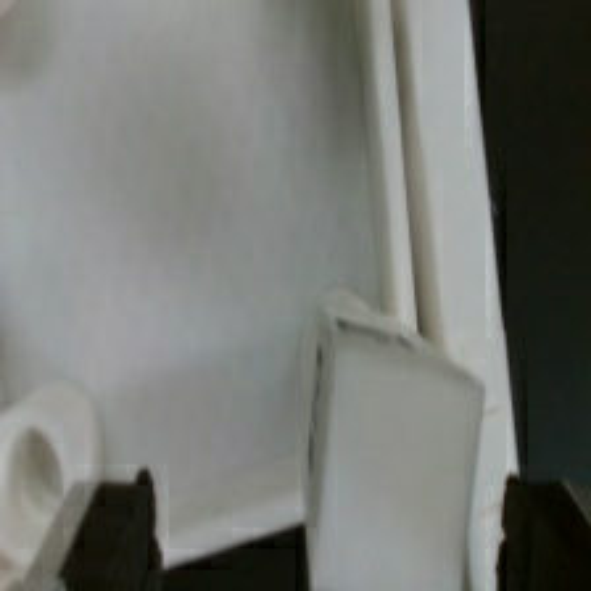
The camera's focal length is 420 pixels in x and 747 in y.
What distance separates the round socket @ (38,465) from the camera (mm)?
Around 170 mm
What's the distance to the leg @ (402,455) from the camera position (mm)?
Around 85 mm
Pixel (331,346) vs pixel (397,280): is the first one farther from the camera? True or false?
False
Are the camera and pixel (307,341) separated by more than 370 mm? True or false?
False
